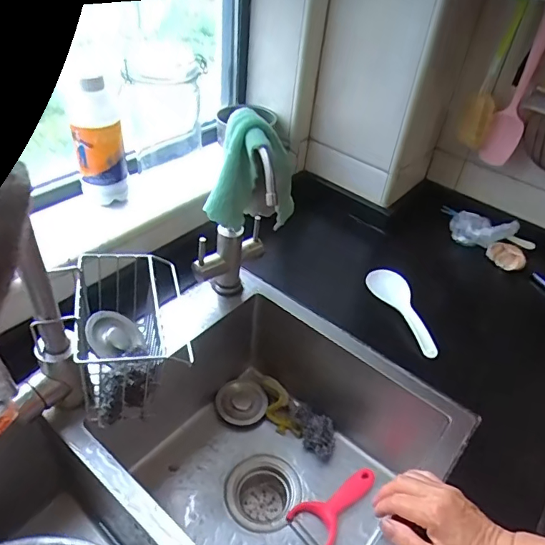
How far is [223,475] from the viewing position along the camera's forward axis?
0.688 m

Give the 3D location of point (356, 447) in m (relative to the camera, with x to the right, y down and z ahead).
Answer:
(0.129, 0.269, 0.723)

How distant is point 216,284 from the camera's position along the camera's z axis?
2.349ft

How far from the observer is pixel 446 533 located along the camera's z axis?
430mm

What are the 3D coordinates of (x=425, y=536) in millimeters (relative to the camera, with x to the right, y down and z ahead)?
(144, 248, 442)

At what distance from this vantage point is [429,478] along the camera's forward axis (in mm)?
489

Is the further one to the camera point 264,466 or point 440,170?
point 440,170

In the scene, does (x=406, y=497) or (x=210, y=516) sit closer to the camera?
(x=406, y=497)

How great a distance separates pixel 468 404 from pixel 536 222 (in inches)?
13.71

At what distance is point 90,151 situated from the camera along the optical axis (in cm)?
64.2

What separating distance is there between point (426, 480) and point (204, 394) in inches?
17.23

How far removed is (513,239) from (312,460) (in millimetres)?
528

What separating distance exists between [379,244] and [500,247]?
0.677 feet

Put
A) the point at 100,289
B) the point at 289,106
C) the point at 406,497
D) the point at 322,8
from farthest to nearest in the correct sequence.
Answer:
the point at 289,106, the point at 322,8, the point at 100,289, the point at 406,497

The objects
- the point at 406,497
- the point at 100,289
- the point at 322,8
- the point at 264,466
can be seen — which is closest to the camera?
the point at 406,497

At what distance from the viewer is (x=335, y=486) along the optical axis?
0.689 metres

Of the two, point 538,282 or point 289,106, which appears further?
point 289,106

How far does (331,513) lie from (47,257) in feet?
1.780

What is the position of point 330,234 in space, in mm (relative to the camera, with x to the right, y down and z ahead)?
(115, -75, 943)

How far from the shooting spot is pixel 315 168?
0.975m

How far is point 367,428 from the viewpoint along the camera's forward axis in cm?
75.5

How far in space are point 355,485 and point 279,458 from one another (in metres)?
0.118

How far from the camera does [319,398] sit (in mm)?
797
